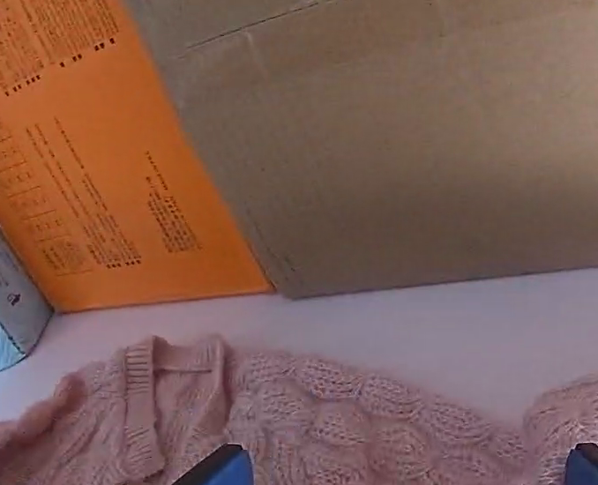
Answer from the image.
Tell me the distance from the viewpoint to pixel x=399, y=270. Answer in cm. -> Estimated at 30.6 centimeters.
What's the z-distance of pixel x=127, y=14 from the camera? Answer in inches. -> It's roughly 11.1 inches from the lens.
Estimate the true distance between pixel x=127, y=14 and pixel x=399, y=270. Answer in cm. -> It comes to 17.4 centimeters.
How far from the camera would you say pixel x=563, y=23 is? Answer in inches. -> Estimated at 8.1 inches.
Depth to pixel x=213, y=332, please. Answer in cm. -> Close to 35.5 centimeters.
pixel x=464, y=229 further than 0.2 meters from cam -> Yes
